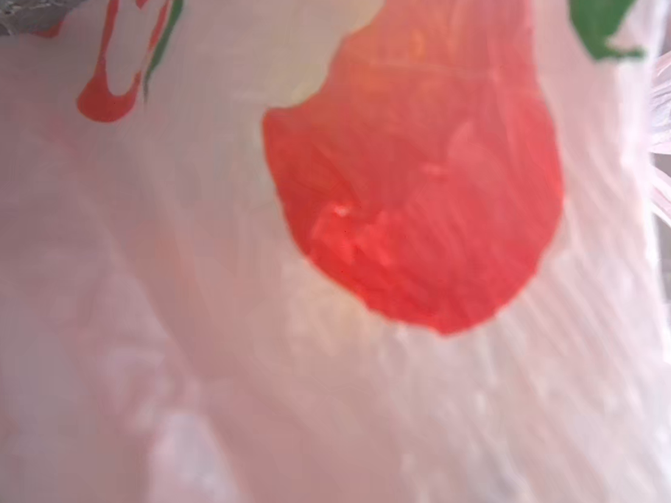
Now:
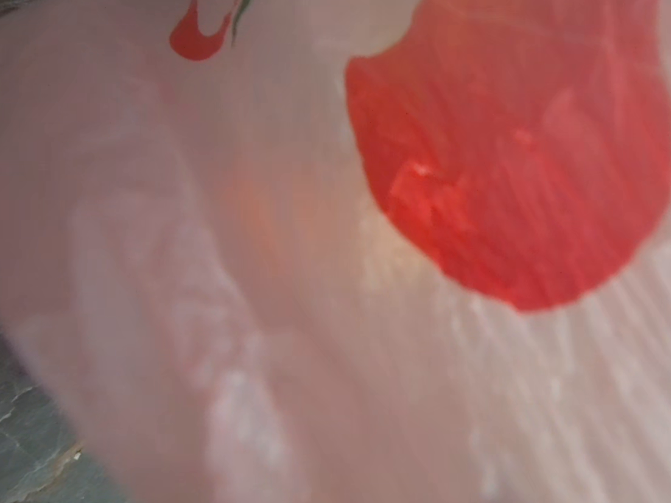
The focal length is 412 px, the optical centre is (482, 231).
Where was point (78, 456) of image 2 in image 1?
out of view
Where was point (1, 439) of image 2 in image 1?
out of view
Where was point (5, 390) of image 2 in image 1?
out of view
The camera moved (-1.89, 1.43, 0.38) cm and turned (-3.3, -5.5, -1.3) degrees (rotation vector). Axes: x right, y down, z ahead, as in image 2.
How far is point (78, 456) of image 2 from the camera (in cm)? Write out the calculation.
Same point in image 1: out of view, so can't triangulate
Depth by eye ≈ 18.4 cm
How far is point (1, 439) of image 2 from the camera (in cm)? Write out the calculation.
Same point in image 1: out of view, so can't triangulate
Depth by eye ≈ 17.5 cm
